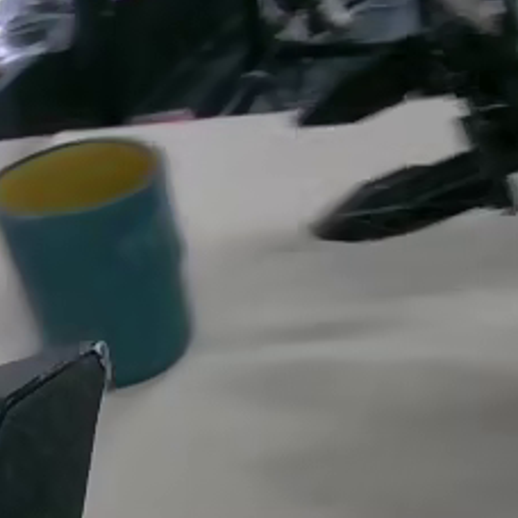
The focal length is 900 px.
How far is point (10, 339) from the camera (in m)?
0.47
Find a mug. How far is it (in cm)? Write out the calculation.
Position in the image: (92, 257)
Endpoints: (61, 146), (148, 378)
Size in pixels = sqrt((148 - 61)^2 + (378 - 146)^2) = 248 px
Physical size: about 11.3 cm
Depth = focal length * physical size / size in pixels = 900 * 11.3 / 248 = 41.0 cm
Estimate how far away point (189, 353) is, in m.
0.44
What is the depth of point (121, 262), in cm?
37.9
